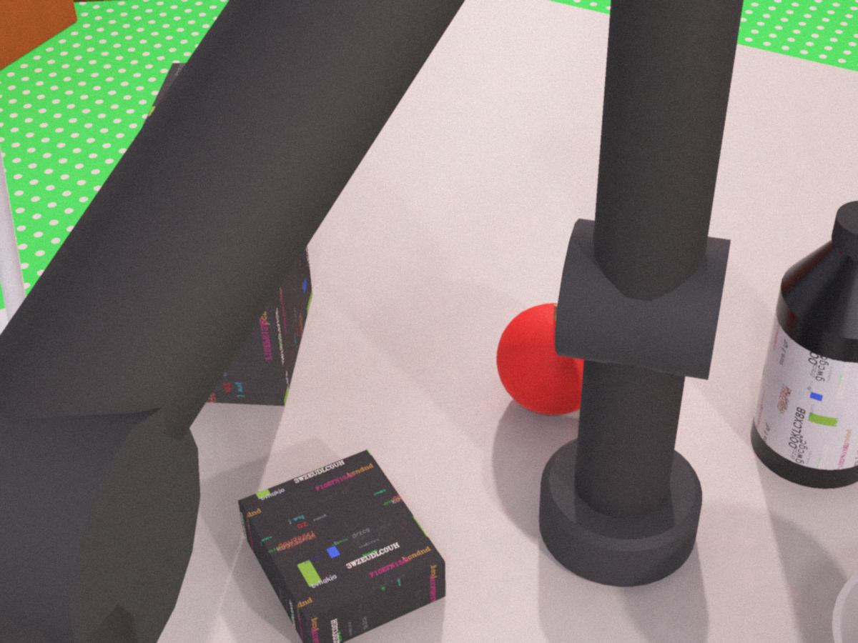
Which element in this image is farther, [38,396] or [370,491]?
[370,491]

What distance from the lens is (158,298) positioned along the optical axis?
27.1 centimetres

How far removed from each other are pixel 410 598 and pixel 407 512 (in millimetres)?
42

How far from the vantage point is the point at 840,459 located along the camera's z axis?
2.160 feet

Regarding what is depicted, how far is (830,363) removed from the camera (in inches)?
24.34

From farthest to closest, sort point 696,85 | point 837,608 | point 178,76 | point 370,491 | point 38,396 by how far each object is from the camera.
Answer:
1. point 370,491
2. point 837,608
3. point 696,85
4. point 178,76
5. point 38,396

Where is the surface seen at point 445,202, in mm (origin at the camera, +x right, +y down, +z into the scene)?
(11, -82, 876)

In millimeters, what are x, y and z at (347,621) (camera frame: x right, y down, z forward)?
(-38, 140, 597)

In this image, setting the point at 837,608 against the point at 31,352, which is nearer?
the point at 31,352

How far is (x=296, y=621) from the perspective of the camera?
0.603 m

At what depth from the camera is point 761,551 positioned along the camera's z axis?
64.3 centimetres

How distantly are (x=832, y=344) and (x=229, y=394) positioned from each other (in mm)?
328

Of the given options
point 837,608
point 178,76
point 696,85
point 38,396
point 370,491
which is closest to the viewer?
point 38,396

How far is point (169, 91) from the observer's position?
290 mm

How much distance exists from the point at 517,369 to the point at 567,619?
0.140 m

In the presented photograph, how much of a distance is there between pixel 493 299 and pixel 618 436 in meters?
0.230

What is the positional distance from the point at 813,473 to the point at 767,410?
4.0 centimetres

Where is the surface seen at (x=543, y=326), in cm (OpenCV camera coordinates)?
(6.1, 0.2, 68.9)

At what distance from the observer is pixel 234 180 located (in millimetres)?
276

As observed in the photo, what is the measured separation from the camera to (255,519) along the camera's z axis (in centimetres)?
62.8

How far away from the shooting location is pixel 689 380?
738 mm

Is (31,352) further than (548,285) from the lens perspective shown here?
No

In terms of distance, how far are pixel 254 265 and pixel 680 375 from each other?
12.18 inches
